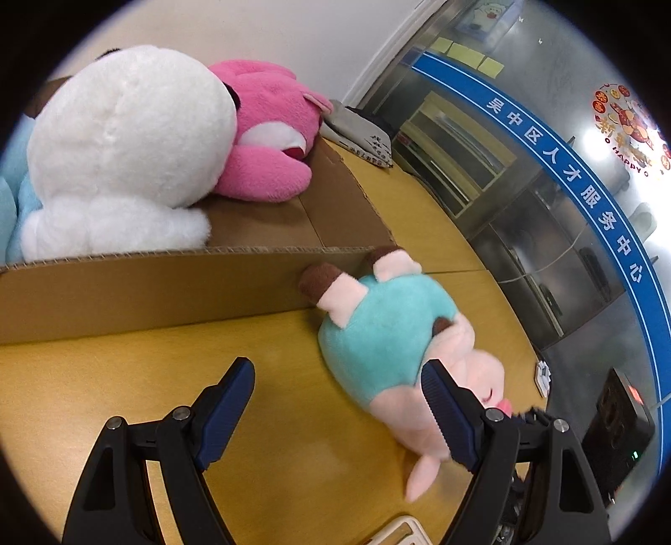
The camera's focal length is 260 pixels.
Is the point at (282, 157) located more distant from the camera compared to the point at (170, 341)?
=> Yes
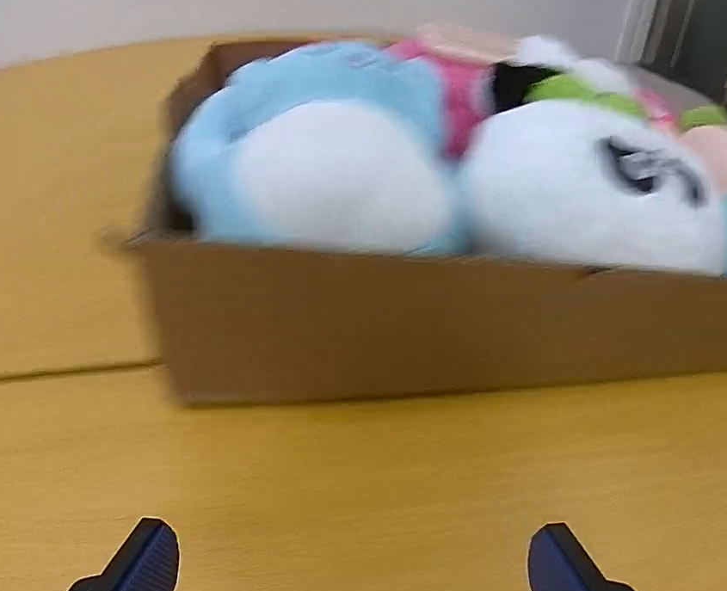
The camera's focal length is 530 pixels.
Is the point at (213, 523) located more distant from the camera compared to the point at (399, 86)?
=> No
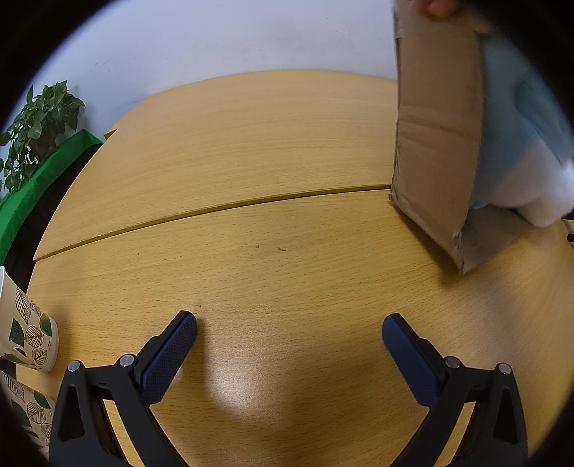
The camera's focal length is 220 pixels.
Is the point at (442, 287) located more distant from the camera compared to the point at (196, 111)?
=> No
